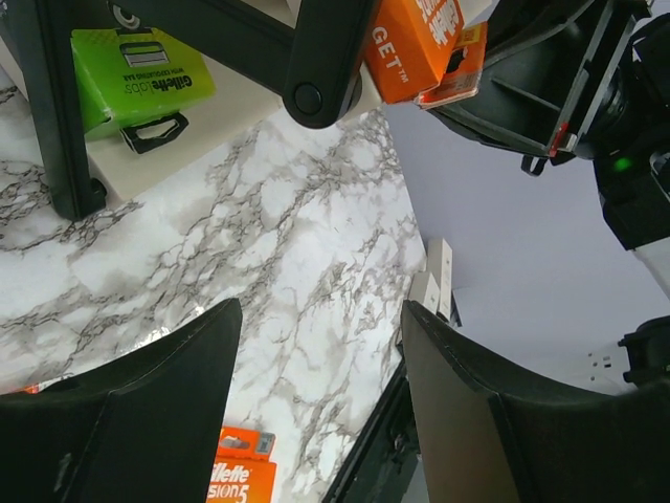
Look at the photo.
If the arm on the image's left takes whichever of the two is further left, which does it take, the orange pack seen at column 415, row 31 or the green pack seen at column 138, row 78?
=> the green pack
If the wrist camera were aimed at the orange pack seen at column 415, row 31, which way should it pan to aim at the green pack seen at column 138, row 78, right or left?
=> left
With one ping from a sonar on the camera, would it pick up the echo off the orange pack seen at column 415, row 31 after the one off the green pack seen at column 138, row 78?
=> no
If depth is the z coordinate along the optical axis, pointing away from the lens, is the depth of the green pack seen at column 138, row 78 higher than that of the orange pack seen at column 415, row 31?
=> yes
